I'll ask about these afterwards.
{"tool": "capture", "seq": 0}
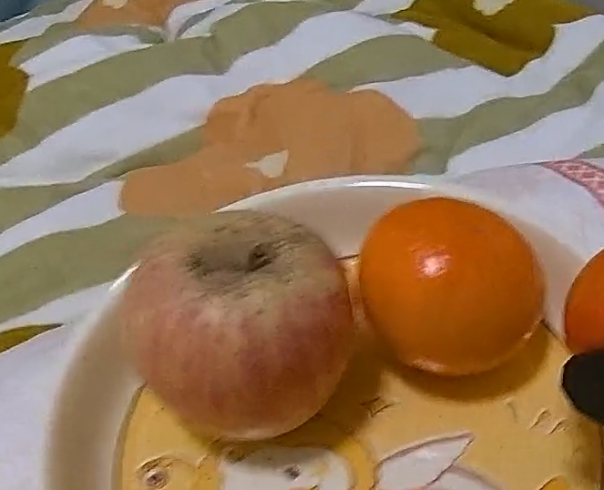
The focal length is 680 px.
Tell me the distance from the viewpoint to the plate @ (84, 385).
About 22.0 centimetres
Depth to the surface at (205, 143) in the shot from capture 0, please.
About 67.5 centimetres
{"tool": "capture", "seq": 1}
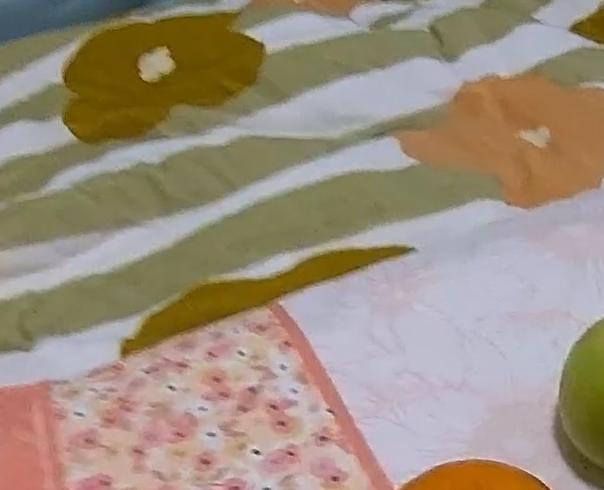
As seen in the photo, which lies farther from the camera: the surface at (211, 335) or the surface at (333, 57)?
The surface at (333, 57)
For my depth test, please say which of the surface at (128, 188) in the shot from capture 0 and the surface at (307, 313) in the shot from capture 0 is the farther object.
The surface at (128, 188) in the shot from capture 0
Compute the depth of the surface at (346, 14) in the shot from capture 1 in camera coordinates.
About 100.9 centimetres
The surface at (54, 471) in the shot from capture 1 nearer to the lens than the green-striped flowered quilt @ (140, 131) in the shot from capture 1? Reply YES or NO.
YES
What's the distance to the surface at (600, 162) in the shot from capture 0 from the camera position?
About 30.2 centimetres
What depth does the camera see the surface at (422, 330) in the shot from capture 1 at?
About 26.9 centimetres
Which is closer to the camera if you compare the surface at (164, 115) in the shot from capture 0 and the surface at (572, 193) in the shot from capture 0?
The surface at (572, 193) in the shot from capture 0
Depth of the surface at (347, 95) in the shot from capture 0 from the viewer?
About 66.6 centimetres
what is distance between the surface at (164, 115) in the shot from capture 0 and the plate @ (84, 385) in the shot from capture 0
About 51.9 centimetres
